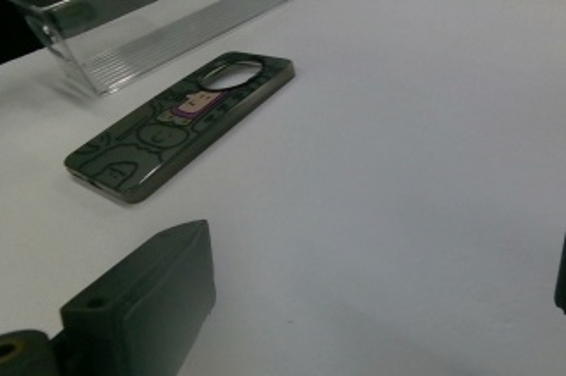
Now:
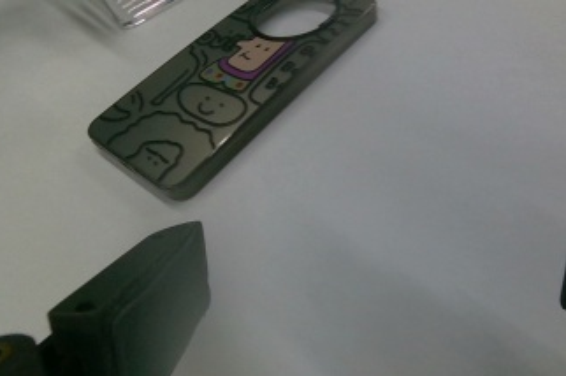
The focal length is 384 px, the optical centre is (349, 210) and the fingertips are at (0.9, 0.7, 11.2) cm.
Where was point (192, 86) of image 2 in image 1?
[149, 126]
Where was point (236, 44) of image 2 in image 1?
[185, 96]
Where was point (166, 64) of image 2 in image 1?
[130, 113]
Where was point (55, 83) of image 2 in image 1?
[40, 136]
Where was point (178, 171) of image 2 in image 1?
[132, 179]
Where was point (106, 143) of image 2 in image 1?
[78, 167]
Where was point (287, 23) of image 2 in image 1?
[225, 81]
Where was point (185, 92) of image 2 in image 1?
[143, 130]
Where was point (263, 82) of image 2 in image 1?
[203, 118]
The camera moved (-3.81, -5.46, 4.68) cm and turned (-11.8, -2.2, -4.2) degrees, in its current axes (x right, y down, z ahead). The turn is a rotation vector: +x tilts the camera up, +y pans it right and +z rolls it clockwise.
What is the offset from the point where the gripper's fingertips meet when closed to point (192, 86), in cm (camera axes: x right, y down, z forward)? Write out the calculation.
In image 1: (149, 126)
Lens distortion: small
Corrected for the turn = (149, 126) rotated by (11.8, 2.2, 4.2) degrees = (164, 25)
Parallax in y = 25 - 86 = -61 px
Pixels from centre = 25 - 210 = -185 px
Depth = (focal length * move down - pixels from centre * move ahead) / parallax = (384 * (-5.46) - (-185) * 4.68) / (-61) = (-2096.64 - (-865.8)) / (-61) = -1230.84 / (-61) = 20.2 cm
Right of the camera = (x - centre x) * depth / focal length = (192 - 349) * 20.2 / 384 = -8.3 cm
Down from the camera = (y - centre y) * depth / focal length = (86 - 210) * 20.2 / 384 = -6.5 cm
From the fingertips = (right, down, depth) - fingertips = (-8.3, -6.5, 20.2) - (0.9, 0.7, 11.2) = (-9.2, -7.2, 9.0) cm
Between the fingers? no
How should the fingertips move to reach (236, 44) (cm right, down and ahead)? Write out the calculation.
In image 1: (185, 96)
Lens distortion: small
Corrected for the turn = (185, 96) rotated by (11.8, 2.2, 4.2) degrees = (201, -7)
Parallax in y = -7 - 44 = -51 px
Pixels from centre = -7 - 210 = -217 px
Depth = (focal length * move down - pixels from centre * move ahead) / parallax = (384 * (-5.46) - (-217) * 4.68) / (-51) = (-2096.64 - (-1015.56)) / (-51) = -1081.08 / (-51) = 21.2 cm
Right of the camera = (x - centre x) * depth / focal length = (236 - 349) * 21.2 / 384 = -6.2 cm
Down from the camera = (y - centre y) * depth / focal length = (44 - 210) * 21.2 / 384 = -9.2 cm
From the fingertips = (right, down, depth) - fingertips = (-6.2, -9.2, 21.2) - (0.9, 0.7, 11.2) = (-7.1, -9.9, 10.0) cm
Between the fingers? no
